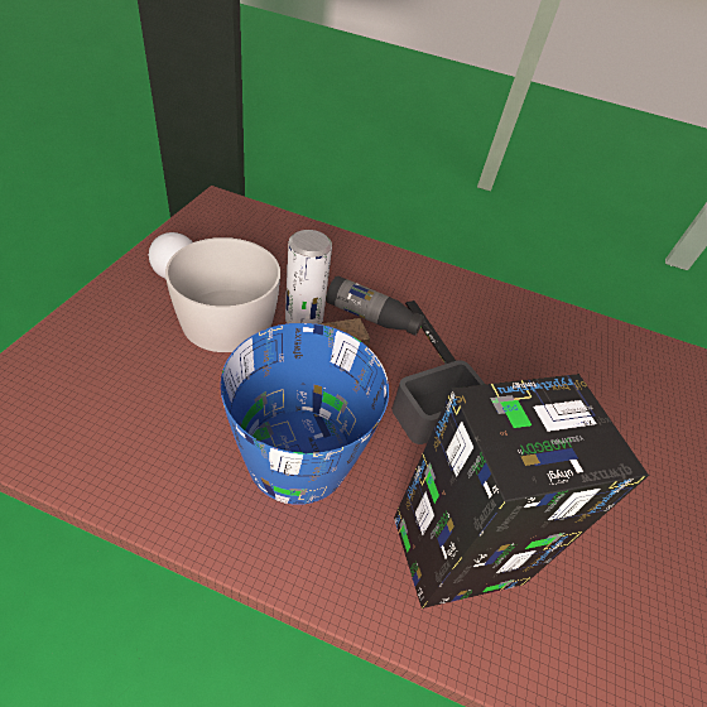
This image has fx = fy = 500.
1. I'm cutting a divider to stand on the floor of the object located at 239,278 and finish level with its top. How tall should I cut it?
81 millimetres
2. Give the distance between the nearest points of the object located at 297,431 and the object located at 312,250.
117 millimetres
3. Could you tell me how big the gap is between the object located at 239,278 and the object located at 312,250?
9 millimetres
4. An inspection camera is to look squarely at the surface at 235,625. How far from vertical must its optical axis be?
0 deg
